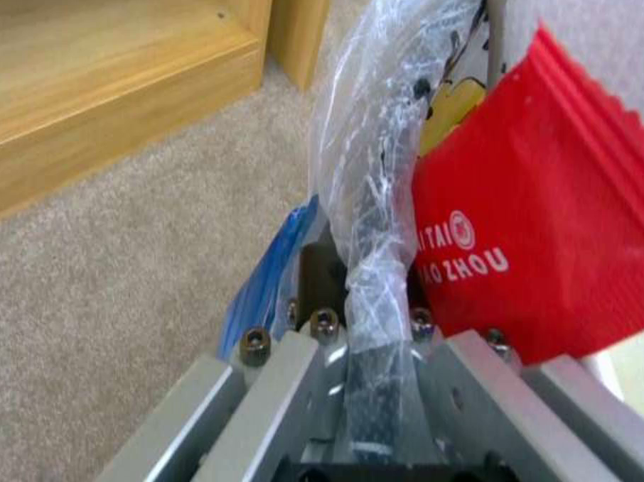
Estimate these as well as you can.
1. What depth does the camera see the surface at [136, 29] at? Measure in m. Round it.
0.54 m.
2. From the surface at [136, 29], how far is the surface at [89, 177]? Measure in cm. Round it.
19 cm.
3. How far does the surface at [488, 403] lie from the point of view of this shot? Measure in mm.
72 mm.
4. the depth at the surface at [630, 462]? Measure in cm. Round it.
6 cm.
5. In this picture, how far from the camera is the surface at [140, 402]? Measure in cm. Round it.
41 cm.
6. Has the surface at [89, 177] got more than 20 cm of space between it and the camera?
Yes.
